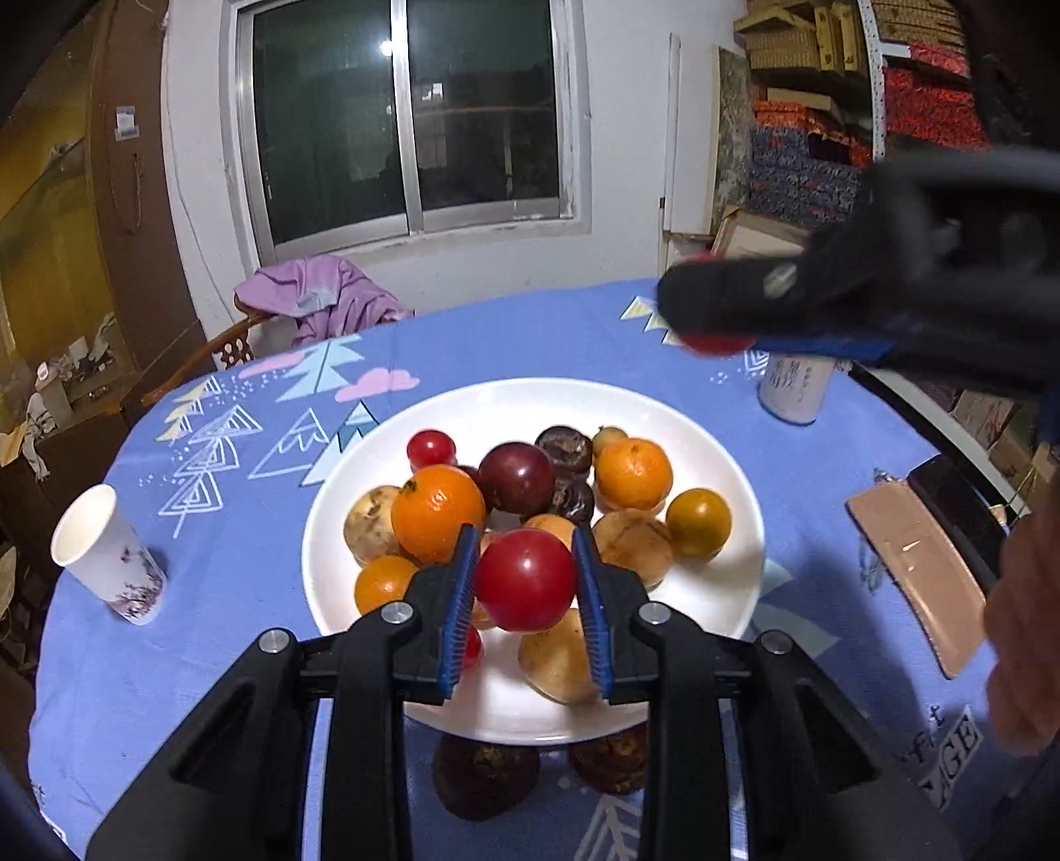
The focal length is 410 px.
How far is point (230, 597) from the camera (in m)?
0.200
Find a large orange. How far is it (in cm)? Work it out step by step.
Position in the image: (439, 497)
Edge pixels: (401, 545), (472, 478)
Apparent span = sqrt((472 - 401)^2 + (545 - 478)^2) = 98 px
Actual span: about 4.5 cm
Distance = focal length * actual span / apparent span = 410 * 4.5 / 98 = 18.8 cm
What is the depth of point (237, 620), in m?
0.188
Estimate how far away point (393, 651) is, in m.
0.069
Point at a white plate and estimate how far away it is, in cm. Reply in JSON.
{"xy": [491, 707], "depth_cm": 14.5}
